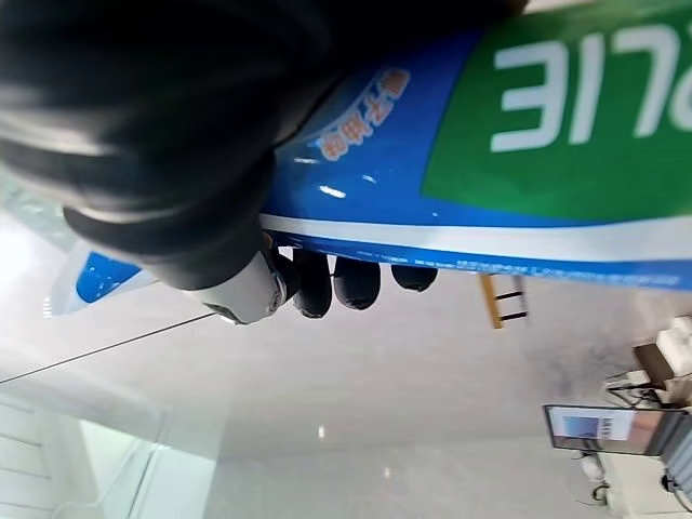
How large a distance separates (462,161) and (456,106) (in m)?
0.011

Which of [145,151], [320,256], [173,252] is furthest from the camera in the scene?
[320,256]

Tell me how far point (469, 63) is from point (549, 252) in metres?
0.040

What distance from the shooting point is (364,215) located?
0.285 ft

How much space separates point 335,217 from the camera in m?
0.092

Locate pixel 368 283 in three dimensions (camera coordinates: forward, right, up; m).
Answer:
(0.142, 0.016, -0.003)

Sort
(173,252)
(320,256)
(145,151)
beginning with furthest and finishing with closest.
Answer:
(320,256) > (173,252) > (145,151)

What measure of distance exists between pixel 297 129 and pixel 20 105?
0.055 metres

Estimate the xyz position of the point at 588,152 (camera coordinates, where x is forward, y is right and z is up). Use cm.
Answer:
(5.7, 4.3, 2.1)

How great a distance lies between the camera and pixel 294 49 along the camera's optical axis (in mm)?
61

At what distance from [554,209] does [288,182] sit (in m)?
0.064

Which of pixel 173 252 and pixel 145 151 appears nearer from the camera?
pixel 145 151

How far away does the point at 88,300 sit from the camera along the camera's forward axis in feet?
0.407

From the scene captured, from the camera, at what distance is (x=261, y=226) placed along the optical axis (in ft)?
0.330

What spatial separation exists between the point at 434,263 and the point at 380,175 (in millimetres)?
26

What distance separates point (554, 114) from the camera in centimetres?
5.8

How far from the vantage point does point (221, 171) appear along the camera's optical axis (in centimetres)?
6.4

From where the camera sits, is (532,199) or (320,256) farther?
(320,256)

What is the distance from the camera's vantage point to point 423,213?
0.257 feet

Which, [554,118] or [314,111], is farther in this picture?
[314,111]

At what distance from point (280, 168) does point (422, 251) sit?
0.045 metres

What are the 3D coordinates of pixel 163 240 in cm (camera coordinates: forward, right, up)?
(7.2, -3.5, 0.8)

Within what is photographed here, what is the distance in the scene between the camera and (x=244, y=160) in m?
0.068
